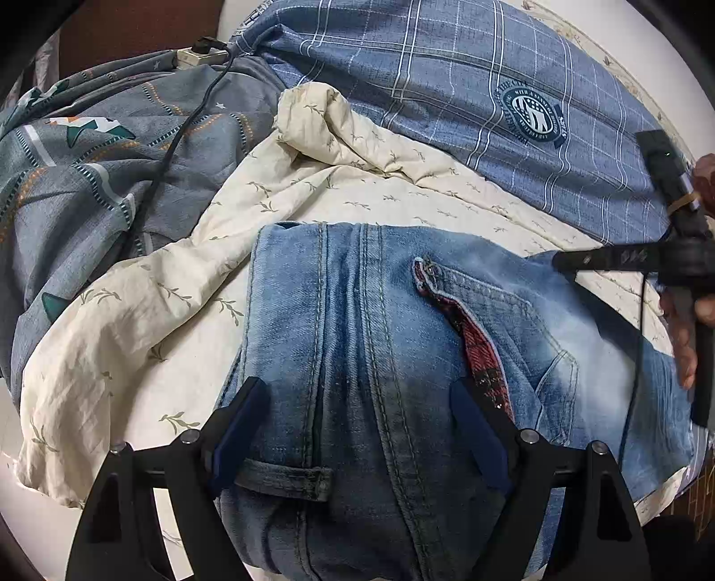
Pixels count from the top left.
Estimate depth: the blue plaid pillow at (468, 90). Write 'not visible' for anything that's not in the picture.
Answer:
31.2 cm
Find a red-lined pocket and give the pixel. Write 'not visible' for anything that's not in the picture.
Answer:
(480, 352)
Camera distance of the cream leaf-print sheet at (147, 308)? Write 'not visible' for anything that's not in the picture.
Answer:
11.3 cm
